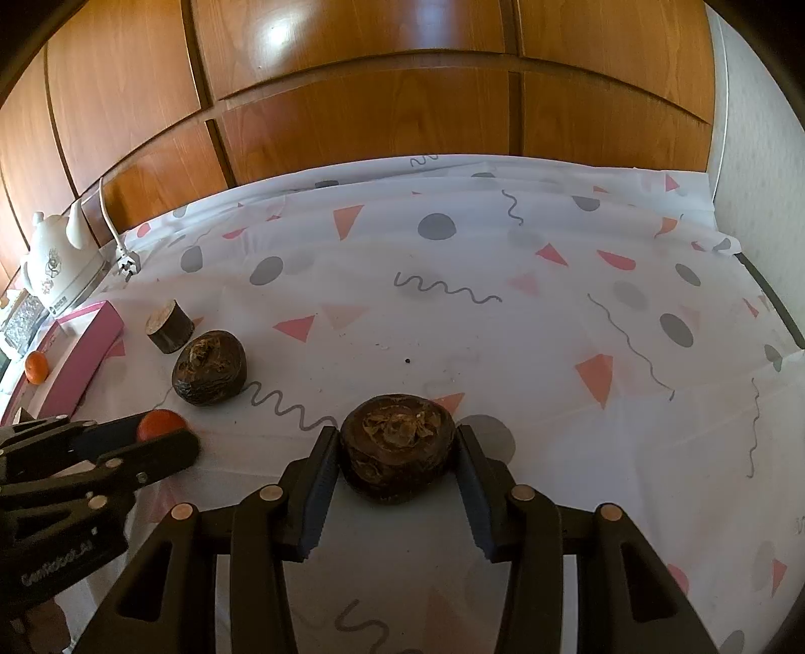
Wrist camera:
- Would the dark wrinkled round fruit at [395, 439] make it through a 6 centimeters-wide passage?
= Yes
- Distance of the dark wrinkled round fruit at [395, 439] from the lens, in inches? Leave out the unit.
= 3.9
